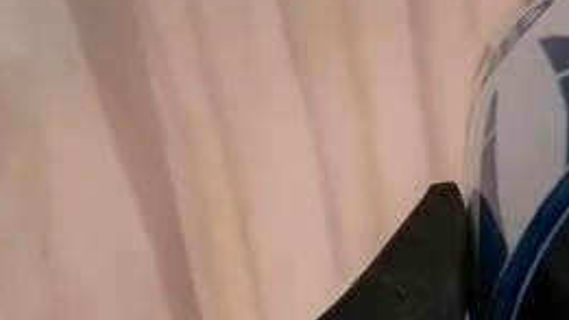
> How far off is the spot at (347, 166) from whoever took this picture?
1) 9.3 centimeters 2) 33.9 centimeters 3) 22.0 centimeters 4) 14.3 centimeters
2) 33.9 centimeters
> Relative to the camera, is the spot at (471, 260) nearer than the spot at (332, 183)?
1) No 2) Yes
2) Yes
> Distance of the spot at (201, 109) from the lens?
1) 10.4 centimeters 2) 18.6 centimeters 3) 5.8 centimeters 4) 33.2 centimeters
4) 33.2 centimeters
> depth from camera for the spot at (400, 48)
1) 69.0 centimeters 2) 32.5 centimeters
2) 32.5 centimeters
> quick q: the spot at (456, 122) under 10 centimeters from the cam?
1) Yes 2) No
2) No
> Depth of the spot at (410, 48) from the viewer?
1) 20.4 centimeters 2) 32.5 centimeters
2) 32.5 centimeters
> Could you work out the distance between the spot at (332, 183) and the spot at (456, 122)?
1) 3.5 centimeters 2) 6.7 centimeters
2) 6.7 centimeters
